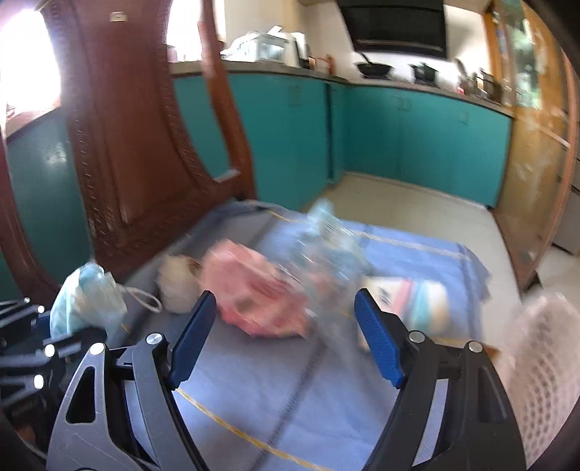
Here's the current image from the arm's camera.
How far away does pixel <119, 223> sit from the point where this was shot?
20.5 cm.
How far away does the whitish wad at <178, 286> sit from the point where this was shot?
21.4 cm.
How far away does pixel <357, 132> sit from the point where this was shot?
150.1 cm.
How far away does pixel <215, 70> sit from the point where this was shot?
28.6 cm.
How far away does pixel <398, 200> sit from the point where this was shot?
136.0 cm.
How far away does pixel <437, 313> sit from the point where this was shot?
15.9 cm.
